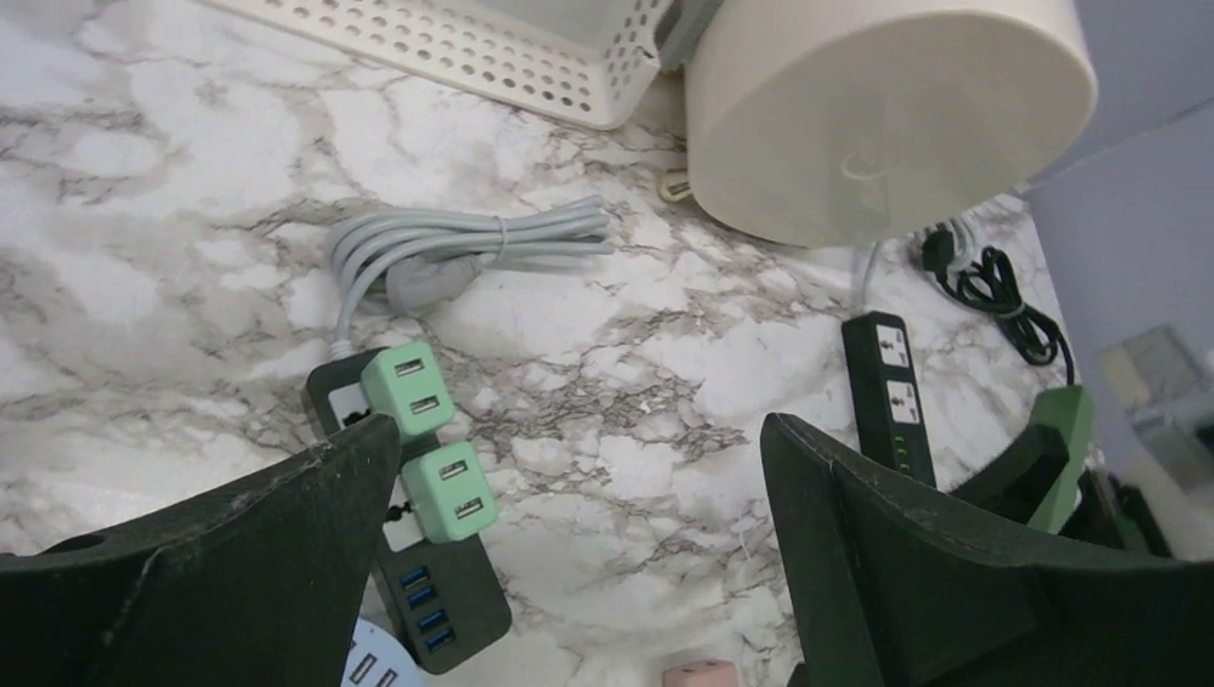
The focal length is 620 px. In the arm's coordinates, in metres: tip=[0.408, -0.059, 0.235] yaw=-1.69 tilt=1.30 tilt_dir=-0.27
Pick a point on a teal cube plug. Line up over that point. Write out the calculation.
Teal cube plug: at (453, 501)
Going straight down, the gripper lands at: (432, 507)
Offset right in the picture ≈ 0.007 m
Offset up in the picture ≈ 0.002 m
Picture right, in the arm's axes = (cos(yaw), sin(yaw)) = (cos(-1.69), sin(-1.69)) = (-0.119, -0.993)
Picture up, in the arm's axes = (-sin(yaw), cos(yaw)) = (0.993, -0.119)
Move = offset right * picture right + offset up * picture up = 0.007 * (-0.119, -0.993) + 0.002 * (0.993, -0.119) = (0.001, -0.007) m
Target = tip + move = (0.408, -0.059) + (0.001, -0.007) = (0.409, -0.066) m
Distance to move = sqrt(0.001^2 + (-0.007)^2) = 0.007 m
Lined up before moving (within 0.02 m)? 0.007 < 0.02, so yes
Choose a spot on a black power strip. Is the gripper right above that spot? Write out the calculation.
Black power strip: at (891, 428)
Going straight down, the gripper lands at: (432, 507)
Offset right in the picture ≈ 0.368 m
Offset up in the picture ≈ 0.090 m
Picture right, in the arm's axes = (cos(yaw), sin(yaw)) = (cos(-1.69), sin(-1.69)) = (-0.119, -0.993)
Picture up, in the arm's axes = (-sin(yaw), cos(yaw)) = (0.993, -0.119)
Move = offset right * picture right + offset up * picture up = 0.368 * (-0.119, -0.993) + 0.090 * (0.993, -0.119) = (0.046, -0.376) m
Target = tip + move = (0.408, -0.059) + (0.046, -0.376) = (0.454, -0.435) m
Distance to move = sqrt(0.046^2 + (-0.376)^2) = 0.379 m
Lined up (within 0.02 m)? 0.379 >= 0.02, so no
